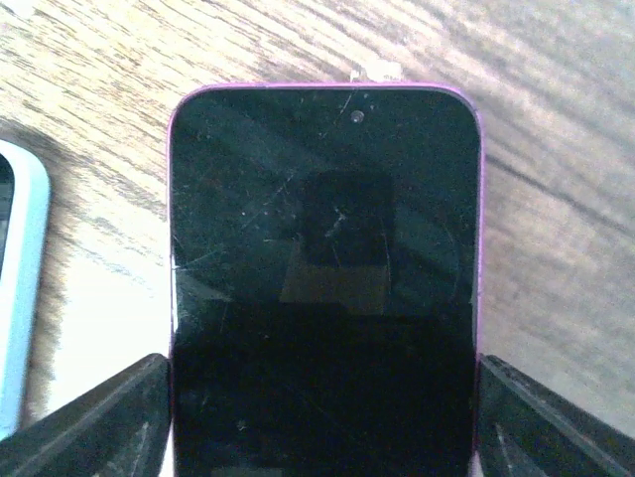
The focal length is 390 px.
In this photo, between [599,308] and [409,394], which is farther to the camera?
[599,308]

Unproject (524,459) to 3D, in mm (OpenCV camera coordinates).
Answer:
(40, 42, 73)

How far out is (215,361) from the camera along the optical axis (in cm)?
8.9

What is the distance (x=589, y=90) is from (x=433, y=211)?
75mm

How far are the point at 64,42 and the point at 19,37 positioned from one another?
0.015m

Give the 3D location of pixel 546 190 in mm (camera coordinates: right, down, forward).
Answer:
(69, -14, 115)

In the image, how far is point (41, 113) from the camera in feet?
0.397

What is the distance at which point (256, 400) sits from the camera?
8.9 centimetres

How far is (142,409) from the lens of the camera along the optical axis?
3.08 inches

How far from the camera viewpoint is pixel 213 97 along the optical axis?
3.42 inches

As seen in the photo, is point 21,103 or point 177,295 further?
point 21,103

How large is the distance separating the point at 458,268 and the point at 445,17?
0.082 metres

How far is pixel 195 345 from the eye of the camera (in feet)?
0.293

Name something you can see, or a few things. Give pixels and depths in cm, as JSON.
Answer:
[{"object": "purple phone", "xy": [323, 277], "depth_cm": 8.9}]

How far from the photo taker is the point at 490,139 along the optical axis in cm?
11.6

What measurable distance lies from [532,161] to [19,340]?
0.159 m

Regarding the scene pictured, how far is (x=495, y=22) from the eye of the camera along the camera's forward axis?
0.389 ft
